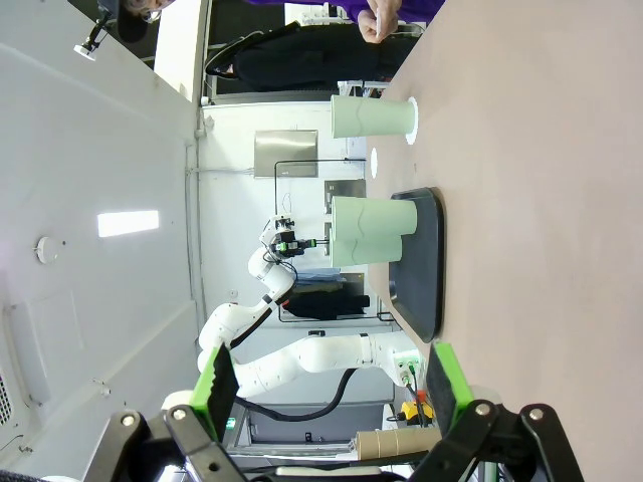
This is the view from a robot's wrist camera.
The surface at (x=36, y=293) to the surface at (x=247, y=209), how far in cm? 293
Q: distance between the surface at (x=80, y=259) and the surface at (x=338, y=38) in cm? 223
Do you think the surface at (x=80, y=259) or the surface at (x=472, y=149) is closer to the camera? surface at (x=472, y=149)
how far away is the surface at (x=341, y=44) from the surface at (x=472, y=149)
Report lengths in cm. 205
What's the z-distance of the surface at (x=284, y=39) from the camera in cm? 210
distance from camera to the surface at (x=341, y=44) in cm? 209
